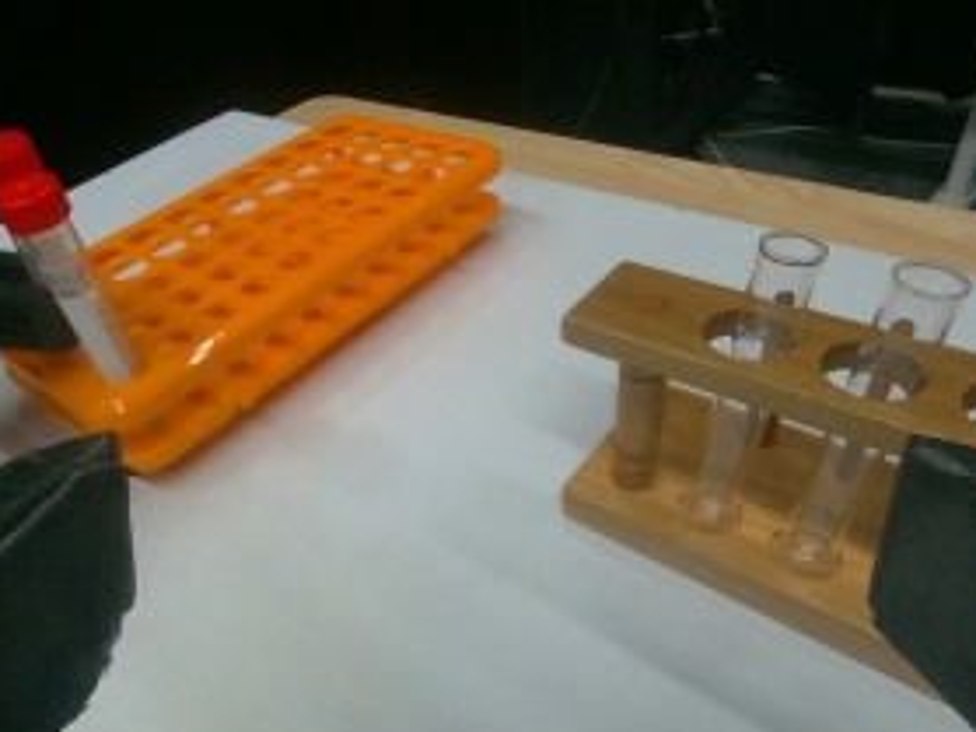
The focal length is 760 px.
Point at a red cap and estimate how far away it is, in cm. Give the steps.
Position in the image: (29, 201)
Edge pixels: (0, 218), (62, 187)
Size in pixels = sqrt((62 - 0)^2 + (218 - 187)^2) = 69 px
True size: about 2.1 cm
Depth = focal length * true size / size in pixels = 760 * 2.1 / 69 = 23.1 cm
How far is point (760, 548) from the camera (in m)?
0.227
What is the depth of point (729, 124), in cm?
191.1
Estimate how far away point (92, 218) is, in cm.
50.9
